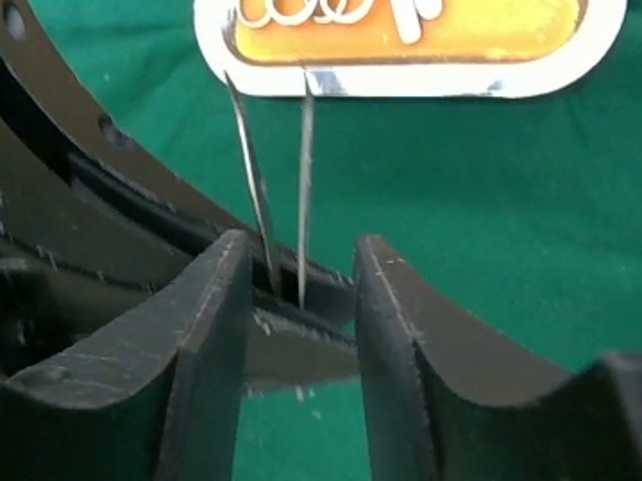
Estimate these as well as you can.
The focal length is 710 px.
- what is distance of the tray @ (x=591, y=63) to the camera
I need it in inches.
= 10.2
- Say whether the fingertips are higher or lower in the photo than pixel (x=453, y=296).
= higher
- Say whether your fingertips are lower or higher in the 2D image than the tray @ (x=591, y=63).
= lower
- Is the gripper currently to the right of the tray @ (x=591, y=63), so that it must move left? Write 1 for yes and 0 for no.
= 0
